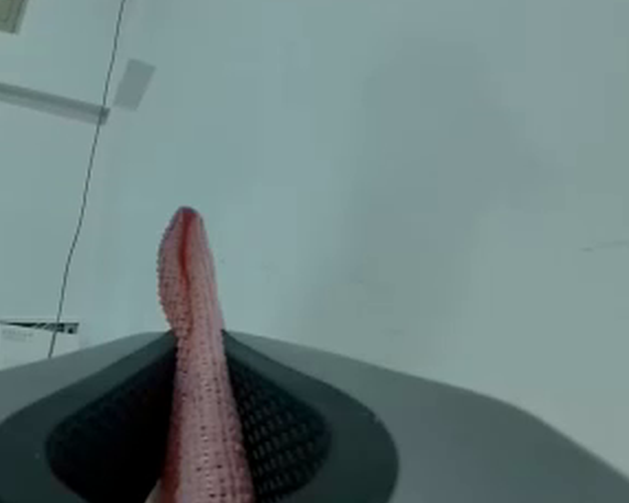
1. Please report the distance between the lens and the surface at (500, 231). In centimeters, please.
Around 39.2 centimeters.
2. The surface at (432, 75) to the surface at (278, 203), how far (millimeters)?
It comes to 325 millimeters.
